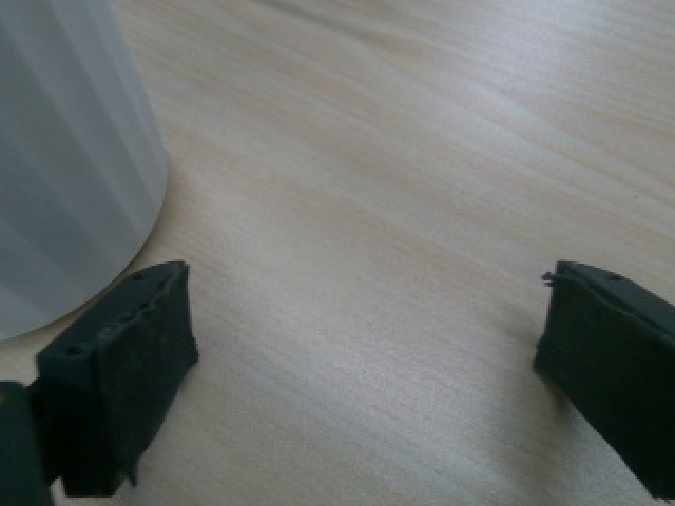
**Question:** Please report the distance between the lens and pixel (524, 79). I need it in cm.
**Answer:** That's 15.1 cm.

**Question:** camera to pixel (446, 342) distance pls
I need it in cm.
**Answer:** I'd estimate 10.7 cm.

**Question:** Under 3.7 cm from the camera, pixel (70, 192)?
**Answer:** Nope.

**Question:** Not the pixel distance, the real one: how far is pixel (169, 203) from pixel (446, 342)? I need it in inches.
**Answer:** About 3.2 in.

